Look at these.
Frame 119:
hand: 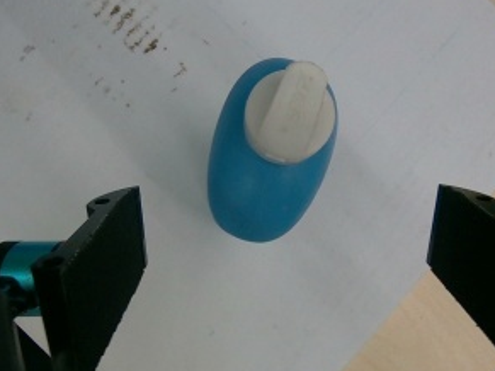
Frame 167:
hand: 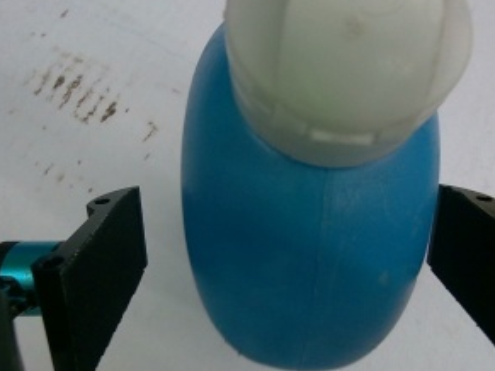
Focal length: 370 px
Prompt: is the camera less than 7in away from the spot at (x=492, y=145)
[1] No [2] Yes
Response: 1

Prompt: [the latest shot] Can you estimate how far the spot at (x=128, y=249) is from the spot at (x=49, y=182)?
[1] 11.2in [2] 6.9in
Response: 2

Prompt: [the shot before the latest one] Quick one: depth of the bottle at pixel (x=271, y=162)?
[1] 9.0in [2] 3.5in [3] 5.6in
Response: 3

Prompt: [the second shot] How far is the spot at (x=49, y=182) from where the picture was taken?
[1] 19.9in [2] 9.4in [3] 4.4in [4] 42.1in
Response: 2

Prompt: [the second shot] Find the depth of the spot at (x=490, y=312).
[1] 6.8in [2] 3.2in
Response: 2

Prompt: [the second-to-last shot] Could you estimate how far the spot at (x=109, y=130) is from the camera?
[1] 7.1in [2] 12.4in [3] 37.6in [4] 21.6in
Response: 2

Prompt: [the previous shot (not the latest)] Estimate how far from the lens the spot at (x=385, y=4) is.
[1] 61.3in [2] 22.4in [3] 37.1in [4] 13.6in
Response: 4

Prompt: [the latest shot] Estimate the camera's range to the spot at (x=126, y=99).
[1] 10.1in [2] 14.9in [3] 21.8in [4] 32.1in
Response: 1

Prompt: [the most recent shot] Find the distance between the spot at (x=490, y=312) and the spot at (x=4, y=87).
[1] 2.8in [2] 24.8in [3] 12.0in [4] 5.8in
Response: 3

